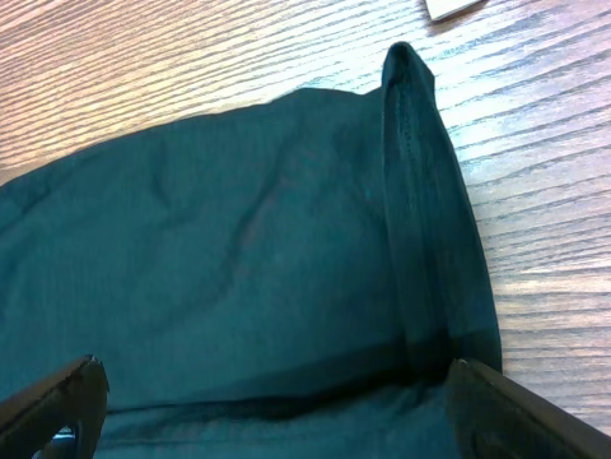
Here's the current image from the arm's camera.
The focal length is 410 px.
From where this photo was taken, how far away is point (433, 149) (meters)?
around 0.190m
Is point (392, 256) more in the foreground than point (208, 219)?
yes
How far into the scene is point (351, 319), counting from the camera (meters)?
around 0.229m
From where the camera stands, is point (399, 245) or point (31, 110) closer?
point (399, 245)
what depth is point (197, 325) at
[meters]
around 0.252m
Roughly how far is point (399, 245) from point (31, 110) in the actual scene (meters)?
around 0.260m
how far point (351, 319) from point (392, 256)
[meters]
around 0.045m
